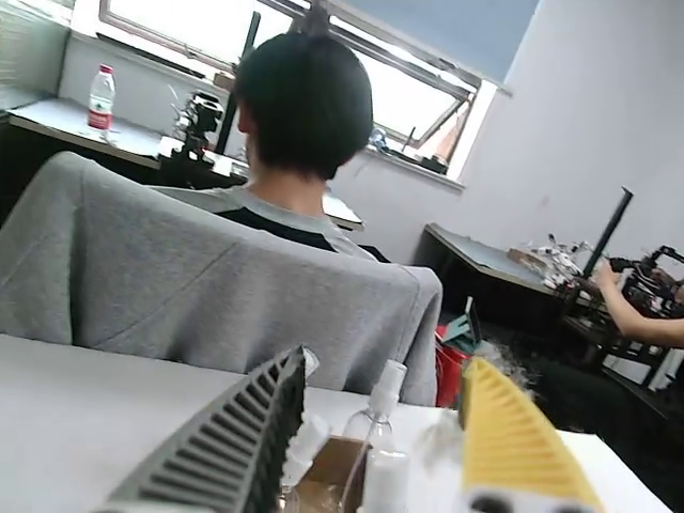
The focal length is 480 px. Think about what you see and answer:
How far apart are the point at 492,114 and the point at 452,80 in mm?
266

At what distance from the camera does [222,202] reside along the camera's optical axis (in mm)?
594

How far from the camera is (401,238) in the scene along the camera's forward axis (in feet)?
8.473

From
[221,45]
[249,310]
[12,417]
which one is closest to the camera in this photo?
[12,417]

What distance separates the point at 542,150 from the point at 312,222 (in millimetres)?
2294

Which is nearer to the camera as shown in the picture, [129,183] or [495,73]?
[129,183]

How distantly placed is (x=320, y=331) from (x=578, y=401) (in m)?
1.489

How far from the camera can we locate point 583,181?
268.4 centimetres

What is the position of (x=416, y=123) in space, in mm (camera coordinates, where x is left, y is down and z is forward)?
(-379, -694, 2500)

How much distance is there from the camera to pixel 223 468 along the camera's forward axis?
0.084 m

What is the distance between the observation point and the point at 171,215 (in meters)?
0.485

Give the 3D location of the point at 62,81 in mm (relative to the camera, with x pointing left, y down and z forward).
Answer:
(1084, -679, 1869)

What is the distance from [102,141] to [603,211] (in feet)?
8.466

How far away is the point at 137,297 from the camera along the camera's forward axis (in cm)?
51.5

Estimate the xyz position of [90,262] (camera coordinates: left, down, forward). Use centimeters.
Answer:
(26.0, 0.5, 49.9)

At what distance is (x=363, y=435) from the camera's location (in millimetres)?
434

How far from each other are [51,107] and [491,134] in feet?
6.372

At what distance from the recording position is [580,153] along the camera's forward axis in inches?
103.32

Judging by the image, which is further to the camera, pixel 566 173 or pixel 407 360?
pixel 566 173

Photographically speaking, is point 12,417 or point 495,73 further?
point 495,73

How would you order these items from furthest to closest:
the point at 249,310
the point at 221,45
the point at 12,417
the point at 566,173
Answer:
the point at 566,173 → the point at 221,45 → the point at 249,310 → the point at 12,417

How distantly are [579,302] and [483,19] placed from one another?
4.400 feet

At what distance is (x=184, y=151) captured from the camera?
1.088 m
